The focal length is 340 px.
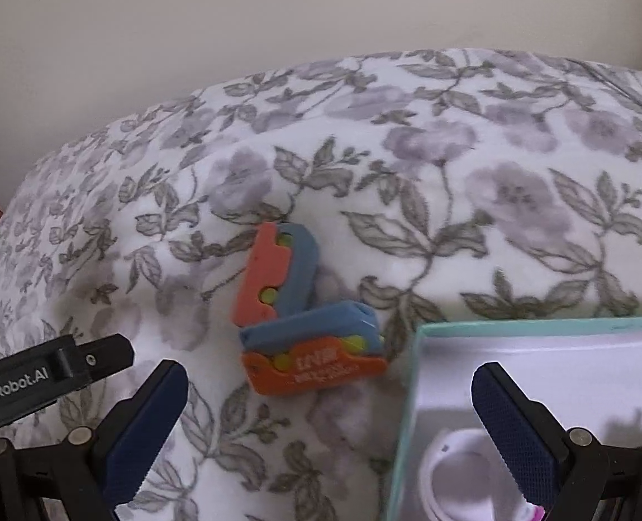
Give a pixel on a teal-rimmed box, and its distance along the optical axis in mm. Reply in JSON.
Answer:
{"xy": [571, 324], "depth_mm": 126}

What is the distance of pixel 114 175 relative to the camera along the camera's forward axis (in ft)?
1.219

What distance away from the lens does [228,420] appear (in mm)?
181

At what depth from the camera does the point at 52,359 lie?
9.8cm

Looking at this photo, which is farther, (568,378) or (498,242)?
(498,242)

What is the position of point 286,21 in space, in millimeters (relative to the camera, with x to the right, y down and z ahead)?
(-40, -274, 324)

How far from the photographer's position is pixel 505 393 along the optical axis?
0.081m

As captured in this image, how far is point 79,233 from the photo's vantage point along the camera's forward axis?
33.8cm

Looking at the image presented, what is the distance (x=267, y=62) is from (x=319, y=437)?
40.1 centimetres

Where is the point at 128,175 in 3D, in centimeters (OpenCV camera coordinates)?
(-23.0, -10.2, 35.7)

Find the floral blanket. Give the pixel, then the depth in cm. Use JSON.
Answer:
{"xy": [516, 203], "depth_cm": 19.3}

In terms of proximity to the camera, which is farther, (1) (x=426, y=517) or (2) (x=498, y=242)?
(2) (x=498, y=242)

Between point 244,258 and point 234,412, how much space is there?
10.5 centimetres

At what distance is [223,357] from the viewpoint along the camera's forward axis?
203 mm

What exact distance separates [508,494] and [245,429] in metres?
0.145

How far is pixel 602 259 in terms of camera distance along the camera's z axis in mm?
157

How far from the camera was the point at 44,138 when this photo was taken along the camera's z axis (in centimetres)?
55.2

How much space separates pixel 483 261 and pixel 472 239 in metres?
0.016

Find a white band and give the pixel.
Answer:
(455, 483)

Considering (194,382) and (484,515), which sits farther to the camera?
(194,382)
